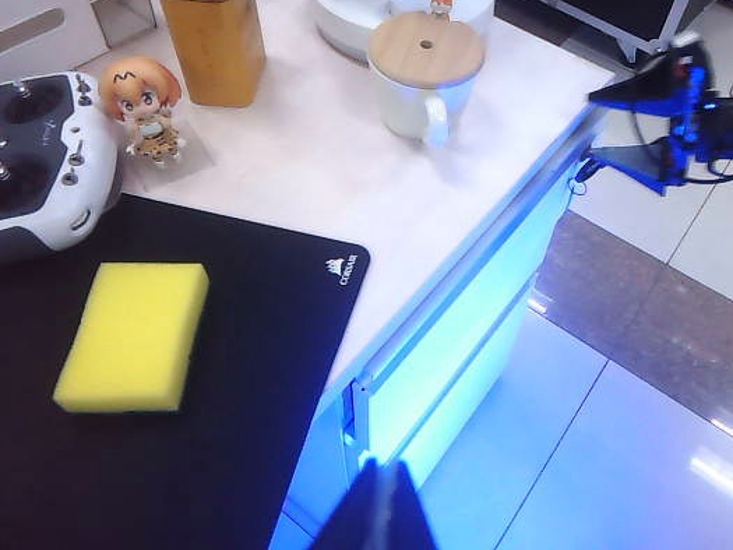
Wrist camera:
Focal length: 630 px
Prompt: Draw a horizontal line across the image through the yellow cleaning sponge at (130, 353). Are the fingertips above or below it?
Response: below

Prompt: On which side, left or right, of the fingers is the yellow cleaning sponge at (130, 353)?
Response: left

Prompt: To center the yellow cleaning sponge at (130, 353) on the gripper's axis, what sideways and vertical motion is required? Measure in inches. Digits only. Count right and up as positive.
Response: -7.6, -7.6

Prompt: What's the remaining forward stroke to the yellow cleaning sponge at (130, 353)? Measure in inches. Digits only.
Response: 9.6

